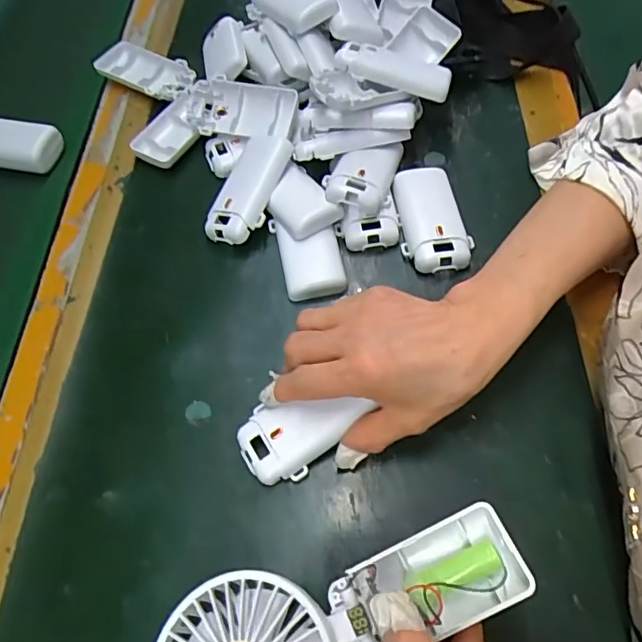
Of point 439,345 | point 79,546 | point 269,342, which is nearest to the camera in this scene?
point 439,345

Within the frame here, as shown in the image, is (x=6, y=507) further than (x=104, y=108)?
No

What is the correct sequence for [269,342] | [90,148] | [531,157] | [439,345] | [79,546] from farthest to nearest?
[90,148]
[531,157]
[269,342]
[79,546]
[439,345]

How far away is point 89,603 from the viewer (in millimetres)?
289

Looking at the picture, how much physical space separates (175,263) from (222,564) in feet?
0.729

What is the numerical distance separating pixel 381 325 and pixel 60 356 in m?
0.233

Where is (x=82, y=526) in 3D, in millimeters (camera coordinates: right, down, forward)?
(-140, 121, 308)

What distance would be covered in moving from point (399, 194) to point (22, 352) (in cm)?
30.3

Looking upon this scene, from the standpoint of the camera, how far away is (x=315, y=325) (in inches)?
12.17

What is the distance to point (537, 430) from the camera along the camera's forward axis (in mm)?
319

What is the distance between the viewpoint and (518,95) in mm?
459

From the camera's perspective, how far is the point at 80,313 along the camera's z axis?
0.382 meters

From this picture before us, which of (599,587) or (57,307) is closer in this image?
(599,587)

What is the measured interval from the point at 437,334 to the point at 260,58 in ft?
1.078

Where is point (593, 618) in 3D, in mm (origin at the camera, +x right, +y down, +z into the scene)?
(140, 153, 268)

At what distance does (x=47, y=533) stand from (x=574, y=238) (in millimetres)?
349

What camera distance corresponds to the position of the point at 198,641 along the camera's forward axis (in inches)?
9.64

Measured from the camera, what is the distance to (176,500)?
1.030 ft

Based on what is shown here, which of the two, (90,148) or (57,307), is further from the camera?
(90,148)

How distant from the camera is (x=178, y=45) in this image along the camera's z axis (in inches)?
21.64

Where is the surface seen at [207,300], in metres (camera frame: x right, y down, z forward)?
(-0.084, -0.015, 0.387)

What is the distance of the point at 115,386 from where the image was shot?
35.2 cm

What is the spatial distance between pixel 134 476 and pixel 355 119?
30.1cm
